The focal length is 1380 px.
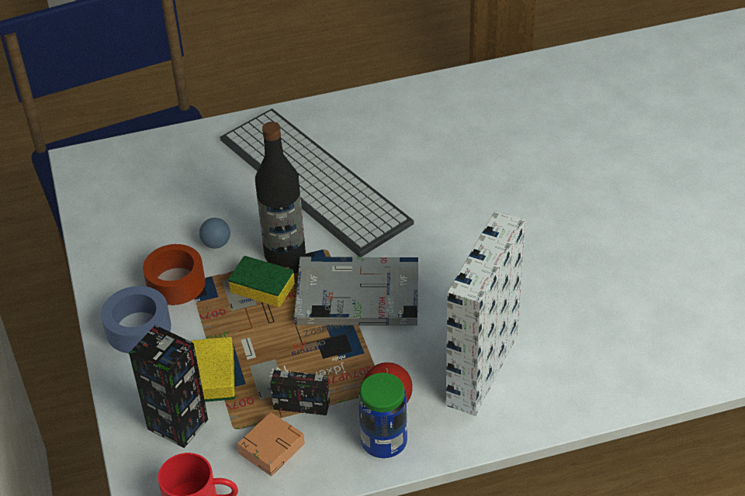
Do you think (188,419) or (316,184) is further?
(316,184)

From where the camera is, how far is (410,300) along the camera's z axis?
2398 mm

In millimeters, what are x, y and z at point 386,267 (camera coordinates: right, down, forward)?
(26, 35, 2454)

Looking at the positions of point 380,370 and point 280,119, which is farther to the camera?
point 280,119

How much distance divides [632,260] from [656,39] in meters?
0.661

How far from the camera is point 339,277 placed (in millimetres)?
2442

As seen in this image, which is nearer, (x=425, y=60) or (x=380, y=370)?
(x=380, y=370)

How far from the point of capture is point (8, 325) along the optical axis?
3674 mm

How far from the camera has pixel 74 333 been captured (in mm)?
3646

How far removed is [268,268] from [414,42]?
7.156 feet

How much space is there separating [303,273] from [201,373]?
28.9 centimetres

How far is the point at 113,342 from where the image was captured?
235.7 cm

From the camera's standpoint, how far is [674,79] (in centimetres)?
283.0

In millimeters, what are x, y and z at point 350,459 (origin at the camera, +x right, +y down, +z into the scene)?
(-35, 336, 2193)

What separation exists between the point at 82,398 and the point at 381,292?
1.349 m

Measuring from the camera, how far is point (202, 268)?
2.444m

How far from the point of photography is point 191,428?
7.260 feet

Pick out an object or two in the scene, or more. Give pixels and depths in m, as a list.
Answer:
- keyboard (325, 186): 2.613 m
